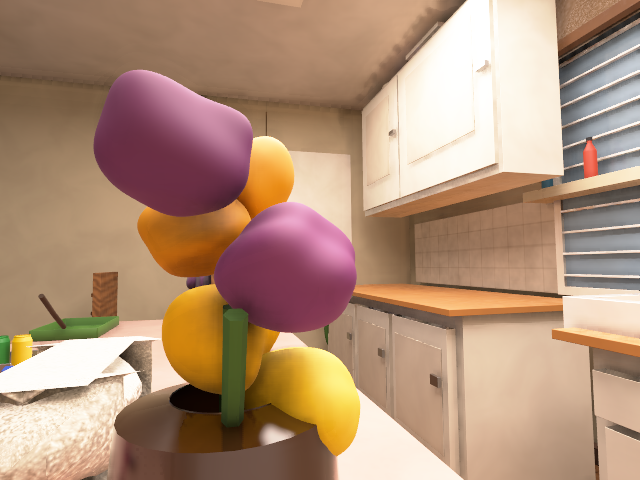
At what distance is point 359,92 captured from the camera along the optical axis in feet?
12.555

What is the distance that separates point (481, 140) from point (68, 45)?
3.021 meters

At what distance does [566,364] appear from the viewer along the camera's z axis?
1965 mm

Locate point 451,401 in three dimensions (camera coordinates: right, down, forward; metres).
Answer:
(0.615, 0.755, 1.849)

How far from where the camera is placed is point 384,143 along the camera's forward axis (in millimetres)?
3315

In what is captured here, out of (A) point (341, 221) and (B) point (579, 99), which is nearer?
(B) point (579, 99)

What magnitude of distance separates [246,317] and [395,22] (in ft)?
9.733

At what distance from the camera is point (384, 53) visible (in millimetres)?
3122

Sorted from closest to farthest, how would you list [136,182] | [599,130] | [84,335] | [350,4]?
1. [136,182]
2. [84,335]
3. [599,130]
4. [350,4]

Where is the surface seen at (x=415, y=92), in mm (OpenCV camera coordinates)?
(678, -1048, 2809)

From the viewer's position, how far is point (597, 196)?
2.123 metres

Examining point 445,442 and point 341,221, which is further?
point 341,221

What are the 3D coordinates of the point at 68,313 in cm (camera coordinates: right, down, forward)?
(-218.3, 63.8, 343.2)

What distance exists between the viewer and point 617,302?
1.118 metres

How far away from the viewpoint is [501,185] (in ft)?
7.716

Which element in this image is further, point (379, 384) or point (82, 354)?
point (379, 384)

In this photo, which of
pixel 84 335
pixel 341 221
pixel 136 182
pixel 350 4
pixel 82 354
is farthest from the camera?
pixel 341 221

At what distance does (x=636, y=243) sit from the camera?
6.319 feet

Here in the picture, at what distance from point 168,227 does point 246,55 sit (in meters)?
3.160

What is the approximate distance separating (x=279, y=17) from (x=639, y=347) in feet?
8.703

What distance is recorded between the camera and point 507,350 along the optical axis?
1881mm

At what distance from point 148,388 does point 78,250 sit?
3.092m

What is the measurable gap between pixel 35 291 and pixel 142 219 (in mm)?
3798
